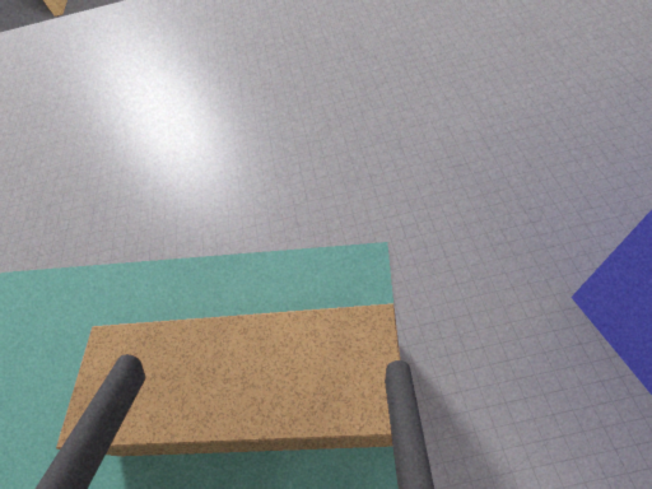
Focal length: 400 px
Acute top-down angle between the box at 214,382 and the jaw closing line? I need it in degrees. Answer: 3°
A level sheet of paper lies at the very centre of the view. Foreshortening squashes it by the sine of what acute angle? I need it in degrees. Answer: 58°
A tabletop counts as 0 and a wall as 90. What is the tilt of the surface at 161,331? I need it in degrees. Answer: 0°
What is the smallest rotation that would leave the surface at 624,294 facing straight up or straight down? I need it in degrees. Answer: 90°
